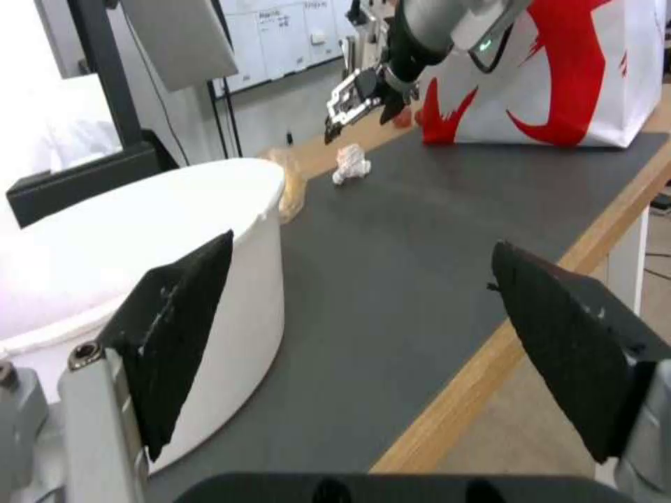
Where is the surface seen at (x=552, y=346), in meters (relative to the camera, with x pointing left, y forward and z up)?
(-0.062, 0.096, -0.021)

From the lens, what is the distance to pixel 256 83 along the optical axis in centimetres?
284.7

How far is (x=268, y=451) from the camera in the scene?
0.193m

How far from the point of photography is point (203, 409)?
0.193 metres

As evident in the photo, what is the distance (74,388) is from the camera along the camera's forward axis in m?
0.065

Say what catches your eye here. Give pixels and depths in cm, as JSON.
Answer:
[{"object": "bowl", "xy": [140, 238], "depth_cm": 32.6}]

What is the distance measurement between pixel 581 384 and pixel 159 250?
1.122 ft

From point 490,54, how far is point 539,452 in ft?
2.883

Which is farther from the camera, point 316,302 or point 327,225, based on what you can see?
point 327,225

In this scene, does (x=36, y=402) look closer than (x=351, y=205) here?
Yes

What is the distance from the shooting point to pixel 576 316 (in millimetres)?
86

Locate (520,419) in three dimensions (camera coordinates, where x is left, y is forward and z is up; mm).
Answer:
(-571, 1026, -389)

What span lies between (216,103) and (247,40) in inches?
19.53

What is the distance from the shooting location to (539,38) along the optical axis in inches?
15.72

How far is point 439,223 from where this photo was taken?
0.362 m

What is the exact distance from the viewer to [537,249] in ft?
0.955

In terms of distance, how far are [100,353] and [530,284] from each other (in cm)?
11.6
